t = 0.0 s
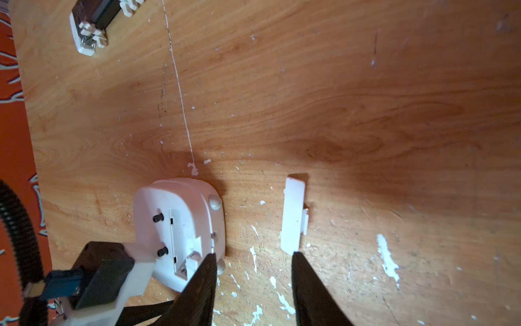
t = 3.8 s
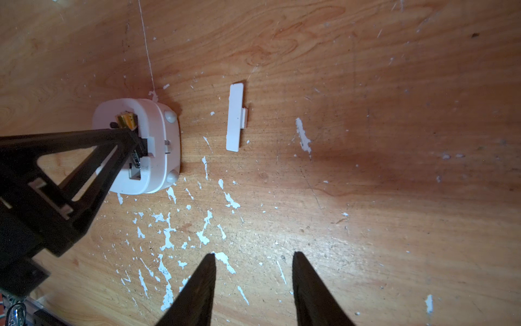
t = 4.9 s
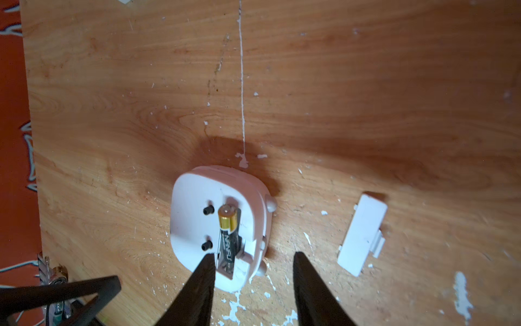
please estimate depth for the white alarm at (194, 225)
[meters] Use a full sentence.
The distance from the camera to the white alarm at (194, 225) is 0.165 metres.
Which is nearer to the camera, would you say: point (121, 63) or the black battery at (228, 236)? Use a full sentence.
Depth-wise, of point (121, 63) and the black battery at (228, 236), the nearer is the black battery at (228, 236).
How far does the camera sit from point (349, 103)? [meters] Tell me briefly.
Along the camera's viewing axis, point (349, 103) is 0.136 metres out.
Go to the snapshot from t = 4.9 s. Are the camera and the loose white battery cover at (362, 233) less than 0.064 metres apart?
no
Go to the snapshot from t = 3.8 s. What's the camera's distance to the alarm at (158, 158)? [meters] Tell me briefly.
The scene depth at the alarm at (158, 158) is 0.178 metres.
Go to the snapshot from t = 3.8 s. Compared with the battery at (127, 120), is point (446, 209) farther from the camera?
no
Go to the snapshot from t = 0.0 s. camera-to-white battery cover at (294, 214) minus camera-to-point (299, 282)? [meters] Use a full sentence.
The distance from the camera to the white battery cover at (294, 214) minus the distance to point (299, 282) comes out to 0.060 metres.
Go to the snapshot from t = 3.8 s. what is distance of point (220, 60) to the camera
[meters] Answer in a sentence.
The distance between the camera and point (220, 60) comes out to 0.179 metres.
